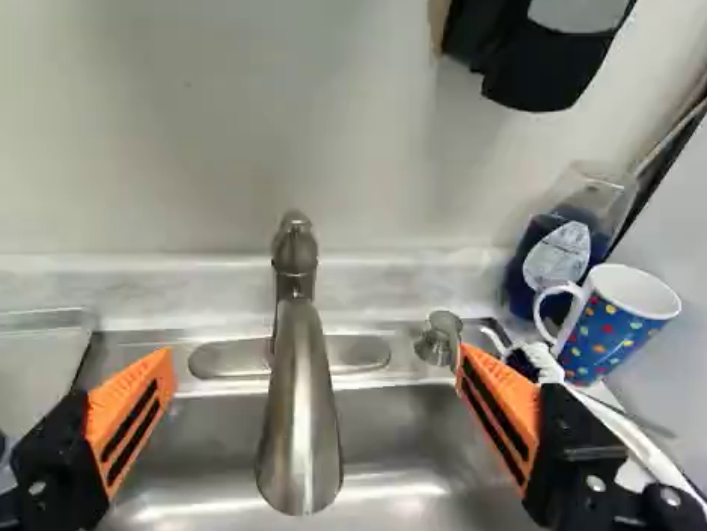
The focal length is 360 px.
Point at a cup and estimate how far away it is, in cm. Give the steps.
Position in the image: (621, 305)
Edges: (587, 278), (631, 351)
Size in the image = √((631 − 587)² + (351 − 278)²) = 85 px
Physical size ≈ 9.6 cm
Distance from the camera = focal length × physical size / size in the image = 360 × 9.6 / 85 = 40.7 cm
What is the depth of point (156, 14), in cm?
31.5
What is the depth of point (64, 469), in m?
0.11
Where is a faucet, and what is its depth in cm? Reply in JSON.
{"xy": [300, 451], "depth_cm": 20.3}
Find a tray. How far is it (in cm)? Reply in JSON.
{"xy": [15, 361], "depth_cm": 45.0}
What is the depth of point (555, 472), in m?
0.11
